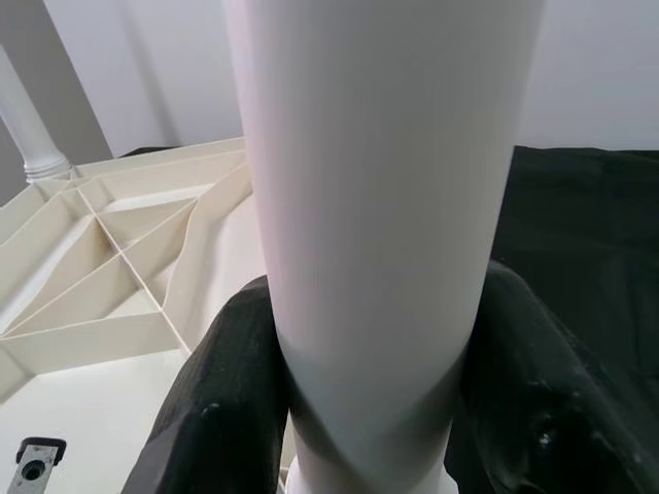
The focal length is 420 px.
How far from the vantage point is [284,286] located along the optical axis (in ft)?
0.197

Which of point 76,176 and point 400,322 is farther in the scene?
point 76,176

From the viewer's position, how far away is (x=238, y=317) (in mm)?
66

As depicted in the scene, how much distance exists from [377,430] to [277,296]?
0.027m

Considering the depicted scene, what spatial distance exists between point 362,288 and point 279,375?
0.023 meters

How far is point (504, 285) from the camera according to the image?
0.223 ft

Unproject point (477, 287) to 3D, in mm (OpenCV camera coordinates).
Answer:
(22, 7, 61)

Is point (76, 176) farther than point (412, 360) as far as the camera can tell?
Yes

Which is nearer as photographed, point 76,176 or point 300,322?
point 300,322

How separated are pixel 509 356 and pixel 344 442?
0.099ft

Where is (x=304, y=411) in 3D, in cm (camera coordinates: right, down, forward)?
(-0.4, 2.8, 6.9)

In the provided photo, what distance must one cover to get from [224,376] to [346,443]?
0.025 meters

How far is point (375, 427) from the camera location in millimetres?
65

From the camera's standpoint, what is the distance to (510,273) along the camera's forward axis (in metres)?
0.072

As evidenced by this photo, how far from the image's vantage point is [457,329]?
0.203 ft

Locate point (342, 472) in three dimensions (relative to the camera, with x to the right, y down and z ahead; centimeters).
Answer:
(0.2, 4.0, 7.2)

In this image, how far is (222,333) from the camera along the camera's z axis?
63mm

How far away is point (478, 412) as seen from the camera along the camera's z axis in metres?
0.064

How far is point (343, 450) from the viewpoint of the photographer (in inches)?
2.73

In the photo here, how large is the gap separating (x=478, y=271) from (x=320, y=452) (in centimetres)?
4.2
